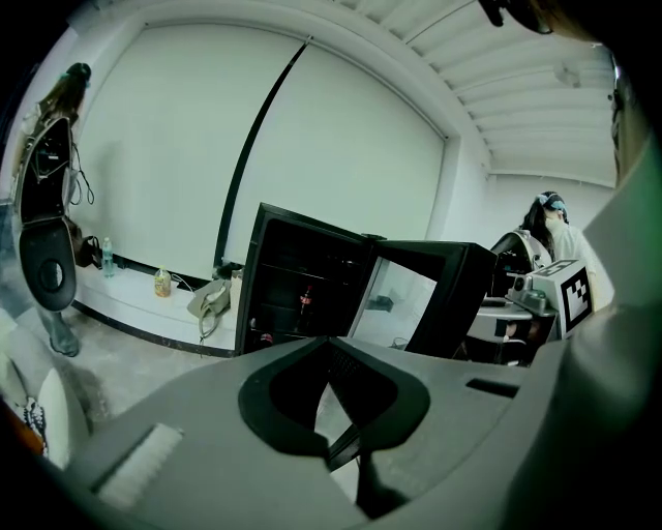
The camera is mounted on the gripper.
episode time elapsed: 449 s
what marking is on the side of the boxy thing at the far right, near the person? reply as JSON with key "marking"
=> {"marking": "black and white blocky squares"}
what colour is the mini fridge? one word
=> Black
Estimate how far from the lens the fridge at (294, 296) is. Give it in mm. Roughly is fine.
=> 768
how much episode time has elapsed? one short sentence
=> 449 s of episode time has elapsed.
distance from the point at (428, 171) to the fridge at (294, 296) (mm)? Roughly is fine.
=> 1688
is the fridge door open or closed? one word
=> Open
